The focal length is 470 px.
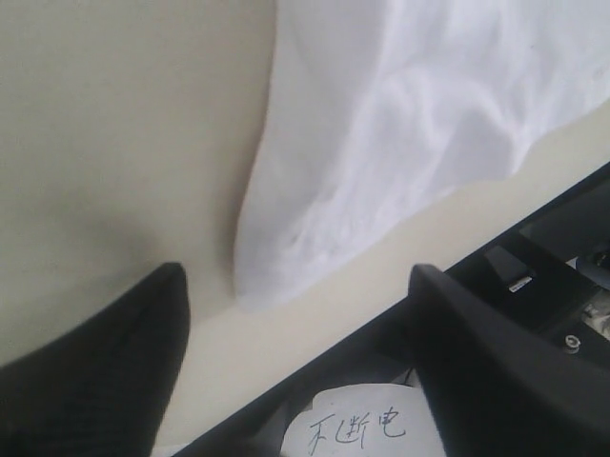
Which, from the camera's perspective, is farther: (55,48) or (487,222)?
(487,222)

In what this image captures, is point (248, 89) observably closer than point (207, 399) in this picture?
Yes

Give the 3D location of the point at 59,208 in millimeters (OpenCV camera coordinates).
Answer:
(-50, 0, 97)

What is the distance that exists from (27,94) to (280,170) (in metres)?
0.059

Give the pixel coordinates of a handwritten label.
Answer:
(353, 429)

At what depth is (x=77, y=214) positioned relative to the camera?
0.100 metres

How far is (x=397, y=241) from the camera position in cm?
18.7

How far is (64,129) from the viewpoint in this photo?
3.49 inches

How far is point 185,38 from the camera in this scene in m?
0.092

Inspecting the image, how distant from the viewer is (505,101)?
156mm

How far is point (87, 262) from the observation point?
0.108 meters

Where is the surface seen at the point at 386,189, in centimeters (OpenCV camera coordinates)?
(2.7, -0.6, 15.0)

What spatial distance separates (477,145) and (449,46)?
44 mm

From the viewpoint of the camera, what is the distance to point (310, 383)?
1.075 ft

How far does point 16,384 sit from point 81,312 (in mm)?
45

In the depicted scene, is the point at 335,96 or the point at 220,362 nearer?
the point at 335,96

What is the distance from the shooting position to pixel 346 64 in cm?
11.6

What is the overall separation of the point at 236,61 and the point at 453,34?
61 millimetres
